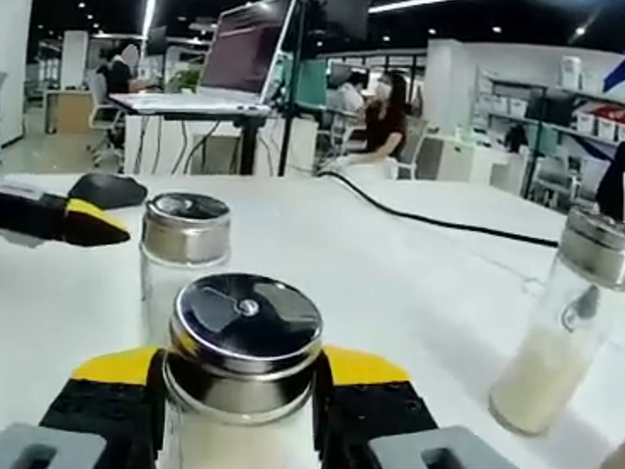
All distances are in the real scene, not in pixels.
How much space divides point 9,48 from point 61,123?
1697 mm

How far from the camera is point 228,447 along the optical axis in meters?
0.095

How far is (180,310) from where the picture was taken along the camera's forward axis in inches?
3.81

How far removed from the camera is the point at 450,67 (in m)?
4.882

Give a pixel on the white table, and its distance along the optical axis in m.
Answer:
(21, 344), 0.153 m

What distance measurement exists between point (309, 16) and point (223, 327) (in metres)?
1.986

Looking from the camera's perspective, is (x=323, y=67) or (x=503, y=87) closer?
(x=323, y=67)

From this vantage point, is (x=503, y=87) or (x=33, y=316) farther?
(x=503, y=87)

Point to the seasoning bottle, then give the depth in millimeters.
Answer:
[240,386], 87 millimeters

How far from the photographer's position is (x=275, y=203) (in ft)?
1.688

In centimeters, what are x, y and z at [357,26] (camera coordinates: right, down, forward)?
(28.4, -107.9, 167.9)

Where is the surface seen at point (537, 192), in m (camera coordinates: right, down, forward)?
(2.661, -0.379, 3.605)

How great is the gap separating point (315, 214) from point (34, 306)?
1.205 ft

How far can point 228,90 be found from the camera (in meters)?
0.734

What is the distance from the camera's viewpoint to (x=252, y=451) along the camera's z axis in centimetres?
9.8

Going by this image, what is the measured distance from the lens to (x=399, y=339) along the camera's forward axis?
0.253 metres

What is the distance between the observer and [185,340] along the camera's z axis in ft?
0.293

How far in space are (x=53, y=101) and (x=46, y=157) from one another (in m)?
2.039

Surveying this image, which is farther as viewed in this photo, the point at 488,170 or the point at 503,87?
the point at 503,87
